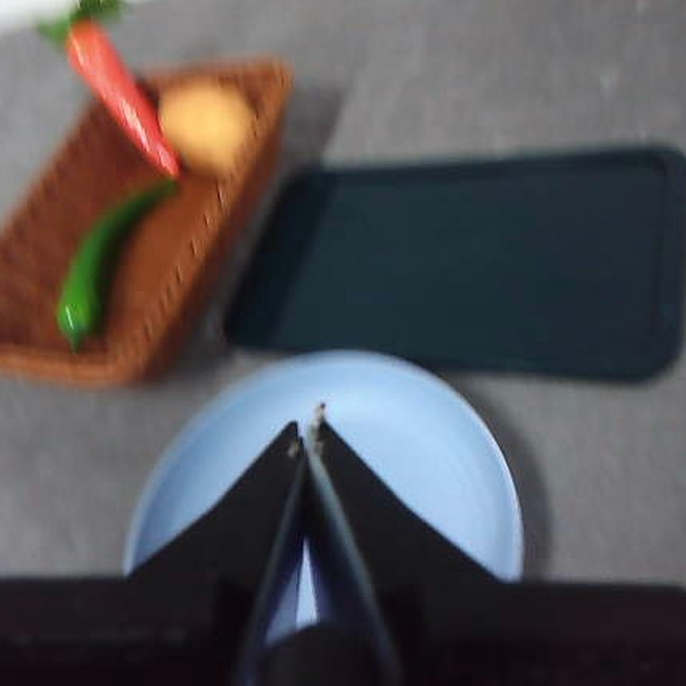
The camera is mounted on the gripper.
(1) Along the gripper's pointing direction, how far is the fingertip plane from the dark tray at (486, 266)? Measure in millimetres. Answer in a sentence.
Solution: Counting only the direction the gripper points, the dark tray at (486, 266) is ahead of the jaw tips by 292 mm.
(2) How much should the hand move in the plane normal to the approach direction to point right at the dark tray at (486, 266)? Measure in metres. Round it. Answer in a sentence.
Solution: In gripper coordinates, pointing the fingers straight at the dark tray at (486, 266) calls for a shift of 0.10 m to the right and 0.06 m down.
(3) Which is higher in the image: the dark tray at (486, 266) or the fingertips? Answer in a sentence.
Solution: In the image, the dark tray at (486, 266) appears higher than the fingertips.
